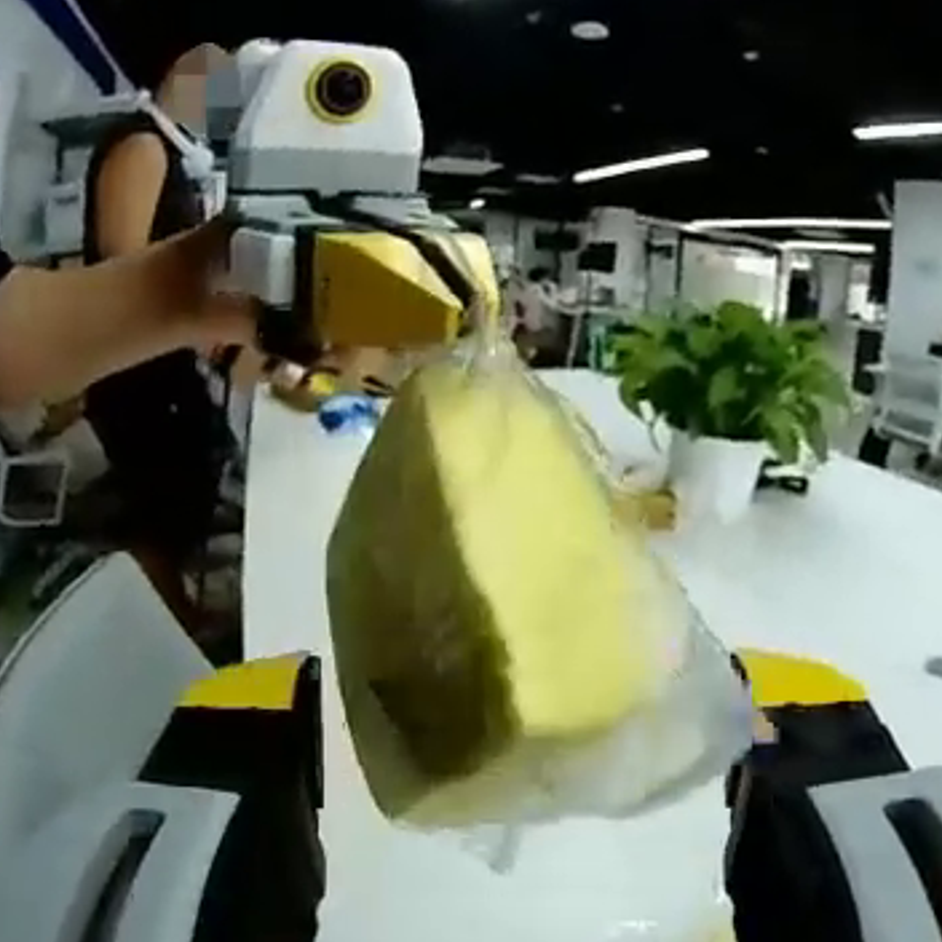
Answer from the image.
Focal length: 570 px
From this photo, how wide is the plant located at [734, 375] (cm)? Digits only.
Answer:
18.4
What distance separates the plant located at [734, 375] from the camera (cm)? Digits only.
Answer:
70.2
